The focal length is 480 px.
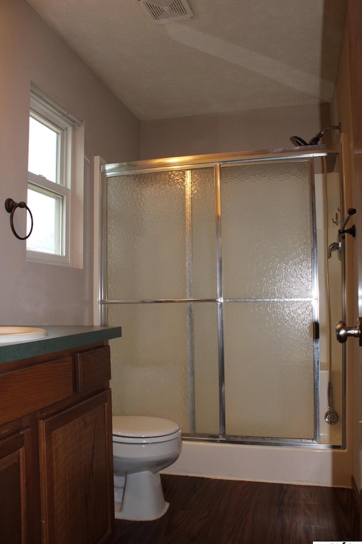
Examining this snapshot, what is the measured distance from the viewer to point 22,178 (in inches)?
89.1

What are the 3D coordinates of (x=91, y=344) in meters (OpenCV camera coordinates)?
(-0.34, 0.27, 1.78)

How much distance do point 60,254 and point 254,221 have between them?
1156 millimetres

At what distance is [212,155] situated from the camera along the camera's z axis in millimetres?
2892

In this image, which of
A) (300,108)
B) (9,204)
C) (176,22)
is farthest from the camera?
(300,108)

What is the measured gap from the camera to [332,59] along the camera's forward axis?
2.96 meters

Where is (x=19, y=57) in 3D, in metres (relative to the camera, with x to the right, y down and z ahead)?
(-0.77, -1.02, 2.27)

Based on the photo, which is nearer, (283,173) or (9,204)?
(9,204)

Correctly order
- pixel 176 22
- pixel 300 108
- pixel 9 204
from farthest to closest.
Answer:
1. pixel 300 108
2. pixel 176 22
3. pixel 9 204

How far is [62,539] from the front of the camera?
1.47 m

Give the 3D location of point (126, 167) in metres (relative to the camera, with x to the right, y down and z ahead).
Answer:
(-0.35, -0.67, 3.07)

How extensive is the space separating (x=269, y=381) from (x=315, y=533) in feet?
2.91

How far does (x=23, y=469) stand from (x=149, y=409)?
170 cm

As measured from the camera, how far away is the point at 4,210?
2.13m

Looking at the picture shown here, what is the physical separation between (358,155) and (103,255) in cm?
231

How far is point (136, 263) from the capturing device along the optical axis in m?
3.03

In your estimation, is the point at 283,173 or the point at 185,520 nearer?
the point at 185,520

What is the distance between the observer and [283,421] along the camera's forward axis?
2741mm

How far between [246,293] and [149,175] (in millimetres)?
969

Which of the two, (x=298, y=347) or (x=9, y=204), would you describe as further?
(x=298, y=347)

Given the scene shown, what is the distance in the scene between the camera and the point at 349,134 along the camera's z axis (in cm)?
260

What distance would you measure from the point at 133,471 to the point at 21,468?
3.46 ft

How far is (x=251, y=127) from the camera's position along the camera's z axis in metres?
3.80
